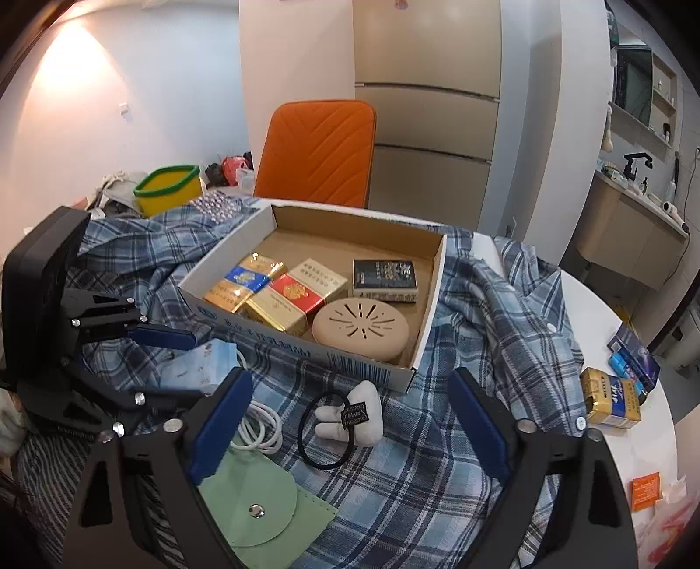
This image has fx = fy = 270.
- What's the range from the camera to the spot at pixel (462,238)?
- Roughly 0.362 meters from the viewpoint.
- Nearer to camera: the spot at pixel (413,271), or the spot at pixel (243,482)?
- The spot at pixel (243,482) is closer to the camera.
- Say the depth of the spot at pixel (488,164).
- The spot at pixel (488,164) sits about 0.795 meters away.
